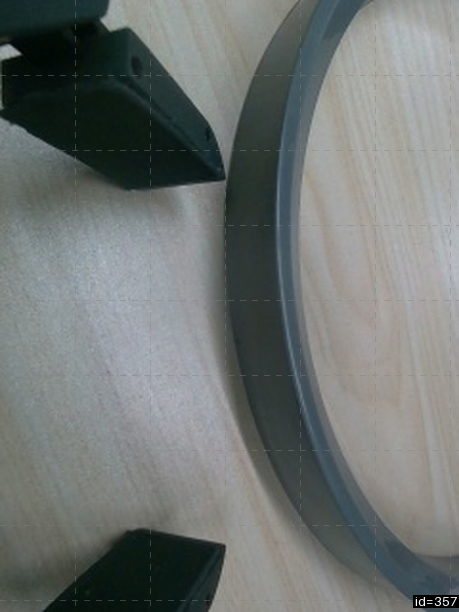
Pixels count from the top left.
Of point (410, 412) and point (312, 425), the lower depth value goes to point (312, 425).
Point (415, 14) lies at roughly 150 mm from the camera.
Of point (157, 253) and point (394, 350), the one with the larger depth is point (394, 350).
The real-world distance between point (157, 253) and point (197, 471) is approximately 57 mm.
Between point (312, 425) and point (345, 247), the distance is 61 mm.
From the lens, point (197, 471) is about 107 mm away.
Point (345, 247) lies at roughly 132 mm from the camera.
